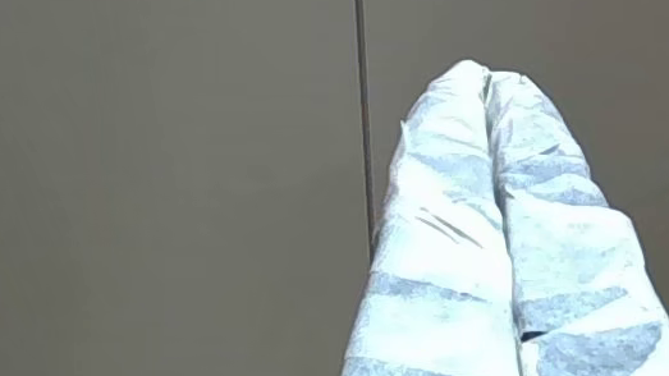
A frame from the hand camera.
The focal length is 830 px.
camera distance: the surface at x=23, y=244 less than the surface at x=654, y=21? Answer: nope
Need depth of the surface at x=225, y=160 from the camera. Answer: 31.4 inches
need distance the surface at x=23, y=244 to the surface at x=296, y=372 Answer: 14.2 inches
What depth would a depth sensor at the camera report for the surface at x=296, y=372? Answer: 41.6 inches
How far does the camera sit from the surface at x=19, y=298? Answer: 37.5 inches
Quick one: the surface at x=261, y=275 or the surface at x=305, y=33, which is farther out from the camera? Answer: the surface at x=261, y=275
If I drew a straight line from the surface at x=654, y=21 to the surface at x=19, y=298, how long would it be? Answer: 28.4 inches
